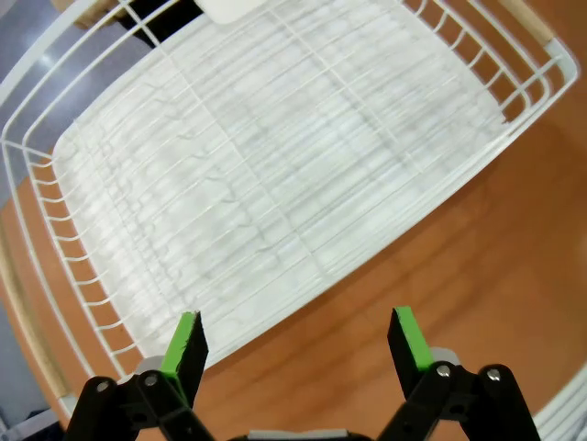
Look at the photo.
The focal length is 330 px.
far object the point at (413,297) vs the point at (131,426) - the point at (413,297)
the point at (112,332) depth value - 295 mm
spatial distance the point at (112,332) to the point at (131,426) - 241 mm
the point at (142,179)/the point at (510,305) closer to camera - the point at (510,305)
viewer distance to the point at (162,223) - 302 mm
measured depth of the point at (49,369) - 165 mm
